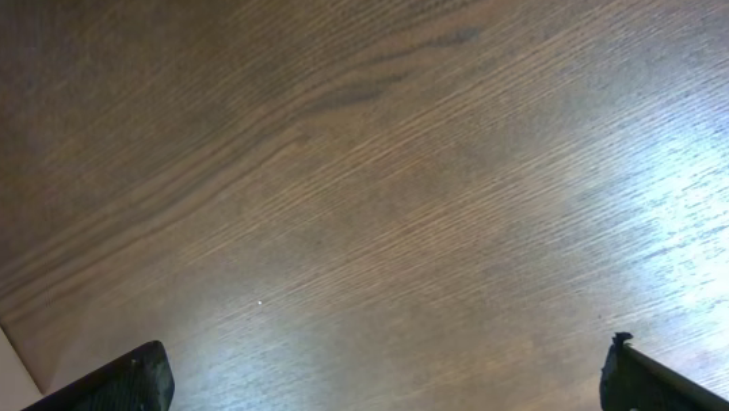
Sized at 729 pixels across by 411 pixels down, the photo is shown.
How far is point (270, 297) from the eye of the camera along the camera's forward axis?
11.05 inches

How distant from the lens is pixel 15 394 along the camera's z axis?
33.2 cm

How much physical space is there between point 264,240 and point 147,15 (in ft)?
0.434

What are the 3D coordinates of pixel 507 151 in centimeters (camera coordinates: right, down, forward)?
(7.4, -2.8, 22.2)

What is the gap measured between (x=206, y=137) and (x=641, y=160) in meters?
0.229

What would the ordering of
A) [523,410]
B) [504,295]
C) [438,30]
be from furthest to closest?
[523,410]
[504,295]
[438,30]

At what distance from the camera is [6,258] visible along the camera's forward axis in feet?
0.981

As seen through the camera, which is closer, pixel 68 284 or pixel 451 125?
pixel 451 125

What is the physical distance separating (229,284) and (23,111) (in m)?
0.150

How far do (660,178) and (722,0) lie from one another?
83mm

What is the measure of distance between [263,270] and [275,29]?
0.456 ft

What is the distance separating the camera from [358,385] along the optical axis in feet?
0.981

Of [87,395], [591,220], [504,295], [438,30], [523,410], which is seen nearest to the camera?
[87,395]

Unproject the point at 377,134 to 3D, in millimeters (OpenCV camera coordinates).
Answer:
(7, -37, 229)

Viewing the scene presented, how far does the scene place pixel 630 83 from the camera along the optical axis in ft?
0.660

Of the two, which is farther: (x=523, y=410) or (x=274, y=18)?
(x=523, y=410)

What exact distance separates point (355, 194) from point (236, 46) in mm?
97

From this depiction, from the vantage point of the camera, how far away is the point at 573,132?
214mm

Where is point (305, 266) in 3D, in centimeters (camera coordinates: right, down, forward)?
(-3.5, 3.7, 26.8)

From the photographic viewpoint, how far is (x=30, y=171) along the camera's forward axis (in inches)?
10.62

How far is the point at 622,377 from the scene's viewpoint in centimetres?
8.4

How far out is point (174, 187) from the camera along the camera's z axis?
0.852 ft

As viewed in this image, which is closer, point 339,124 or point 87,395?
point 87,395
